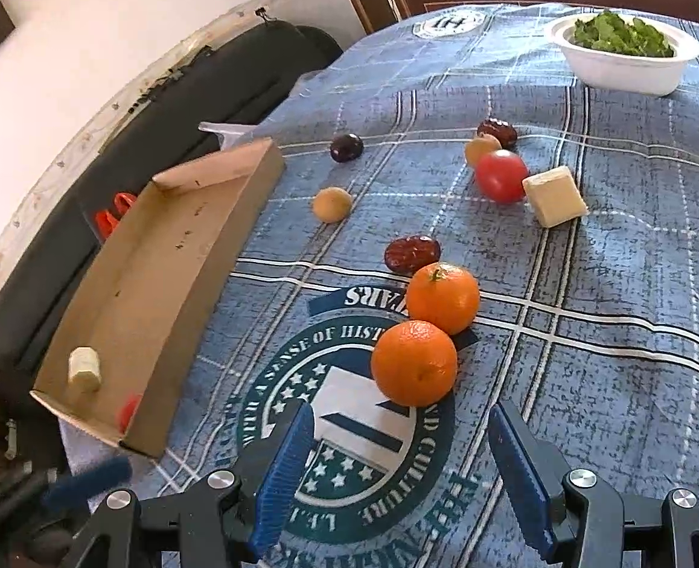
Give me the range from the camera to the spot at (456,271). Give it in inches.

~6.3 inches.

What's the range from the camera to the spot at (399,84)? Give it in inches.

~15.6 inches.

Distance of the blue plaid tablecloth at (660,379) from the lens? Give it in inches.

~4.3 inches.

